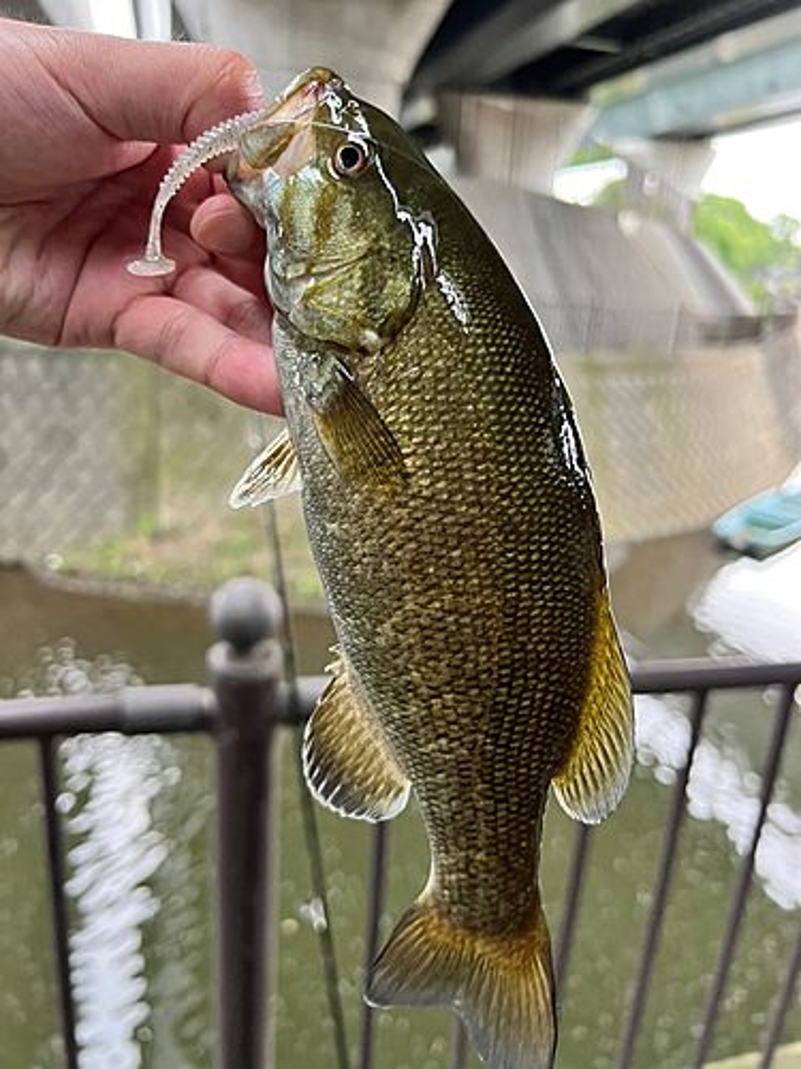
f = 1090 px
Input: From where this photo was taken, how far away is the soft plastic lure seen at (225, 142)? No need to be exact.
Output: The depth is 28 cm.
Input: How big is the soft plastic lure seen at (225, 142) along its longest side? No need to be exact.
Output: Best guess, 7 cm.
